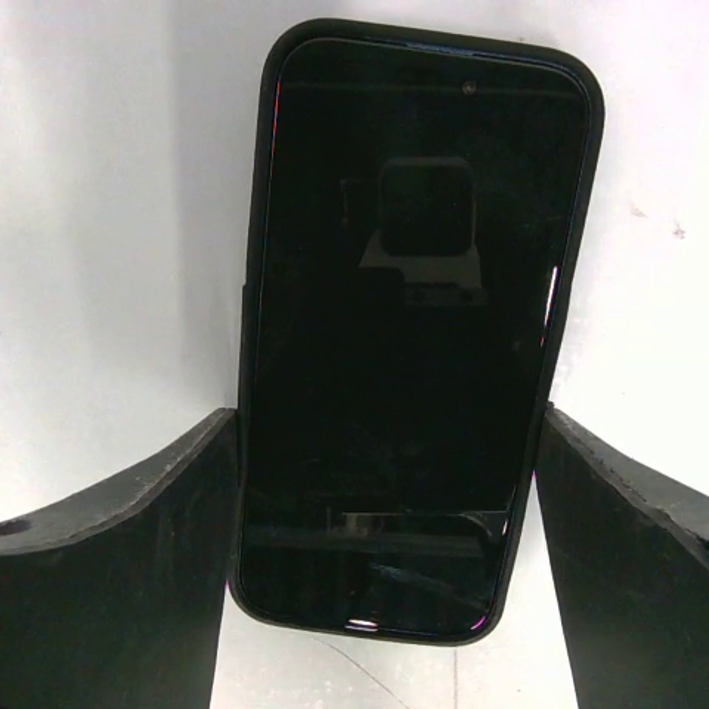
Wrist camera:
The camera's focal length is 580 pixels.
A ruler laid along the dark phone located at (424, 158) would read about 153 millimeters.
Edge to edge, the dark phone located at (424, 158) spans 78 millimeters.
The distance between the camera and the dark phone located at (424, 158) comes out to 134 millimeters.
The depth at the black phone case located at (309, 30) is 129 millimeters.
